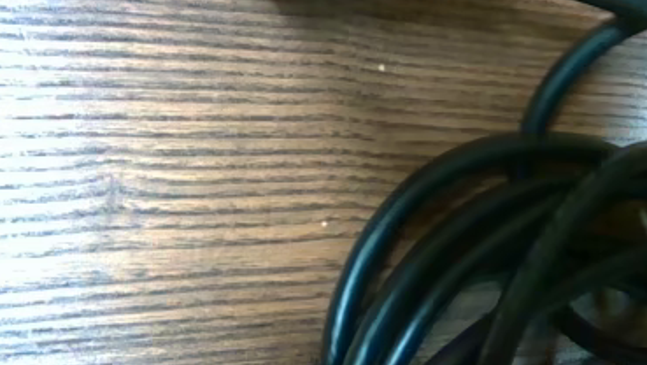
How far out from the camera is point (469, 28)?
0.117 meters

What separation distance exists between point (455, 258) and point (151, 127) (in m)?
0.060

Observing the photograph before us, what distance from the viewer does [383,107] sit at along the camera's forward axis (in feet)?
0.377

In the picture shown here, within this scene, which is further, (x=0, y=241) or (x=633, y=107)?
(x=633, y=107)

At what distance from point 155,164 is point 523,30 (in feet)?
0.259

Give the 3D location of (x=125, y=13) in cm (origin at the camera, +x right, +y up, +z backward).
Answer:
(-3.3, 2.9, -10.5)

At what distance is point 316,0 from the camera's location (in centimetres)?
11.1

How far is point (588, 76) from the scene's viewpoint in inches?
4.82

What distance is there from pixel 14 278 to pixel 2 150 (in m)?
0.022

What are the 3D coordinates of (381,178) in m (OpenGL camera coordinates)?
(0.012, 0.001, -0.116)

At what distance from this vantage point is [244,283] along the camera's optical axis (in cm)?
11.3

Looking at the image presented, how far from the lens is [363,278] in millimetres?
109

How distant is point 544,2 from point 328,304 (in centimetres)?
7.9

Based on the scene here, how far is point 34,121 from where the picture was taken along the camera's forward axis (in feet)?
0.343

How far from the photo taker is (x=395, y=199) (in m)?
0.111

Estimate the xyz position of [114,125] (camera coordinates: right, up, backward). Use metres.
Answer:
(-0.036, 0.010, -0.107)

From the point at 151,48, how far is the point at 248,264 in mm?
43

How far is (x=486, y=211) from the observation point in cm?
10.6
